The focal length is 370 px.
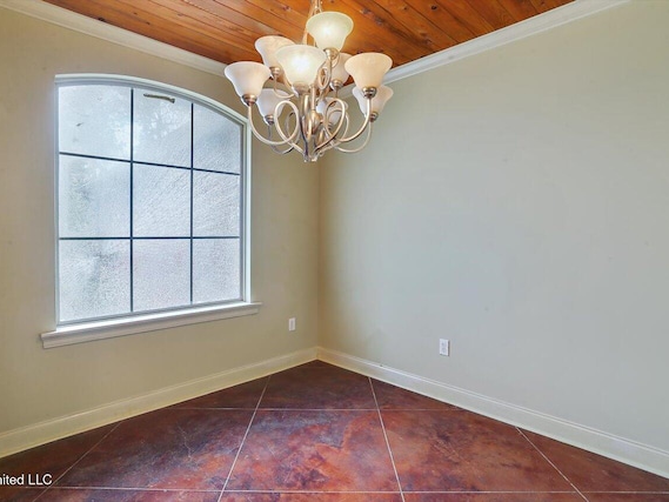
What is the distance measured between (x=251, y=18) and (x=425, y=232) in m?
1.74

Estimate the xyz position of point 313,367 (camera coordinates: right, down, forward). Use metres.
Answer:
(-0.19, 1.02, 3.27)

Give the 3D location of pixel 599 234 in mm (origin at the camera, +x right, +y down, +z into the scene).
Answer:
(1404, -87, 2021)

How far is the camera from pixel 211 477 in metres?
1.78

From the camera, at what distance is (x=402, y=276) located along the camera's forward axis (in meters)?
2.86

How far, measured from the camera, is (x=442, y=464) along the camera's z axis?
1.91 metres

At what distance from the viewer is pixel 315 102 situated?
163 cm

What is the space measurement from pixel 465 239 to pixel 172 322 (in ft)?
6.75

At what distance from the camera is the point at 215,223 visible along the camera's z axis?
2.85 meters

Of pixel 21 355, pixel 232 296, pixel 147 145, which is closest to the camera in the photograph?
pixel 21 355

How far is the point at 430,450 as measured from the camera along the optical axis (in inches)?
79.9

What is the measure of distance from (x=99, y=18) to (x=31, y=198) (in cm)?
110

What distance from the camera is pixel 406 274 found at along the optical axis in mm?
2834

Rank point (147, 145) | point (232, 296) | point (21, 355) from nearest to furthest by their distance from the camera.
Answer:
point (21, 355), point (147, 145), point (232, 296)

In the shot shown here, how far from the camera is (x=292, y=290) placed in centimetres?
328

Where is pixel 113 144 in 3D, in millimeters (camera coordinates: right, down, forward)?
(-1397, -675, 2334)

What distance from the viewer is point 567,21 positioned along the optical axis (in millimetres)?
2081

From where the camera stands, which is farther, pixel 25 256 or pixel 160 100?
pixel 160 100

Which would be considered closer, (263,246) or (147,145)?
(147,145)

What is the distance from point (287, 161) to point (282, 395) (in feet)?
6.10

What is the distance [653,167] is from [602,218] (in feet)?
1.01

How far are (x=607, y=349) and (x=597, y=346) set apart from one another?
0.04 meters

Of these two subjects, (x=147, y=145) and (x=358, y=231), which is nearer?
(x=147, y=145)
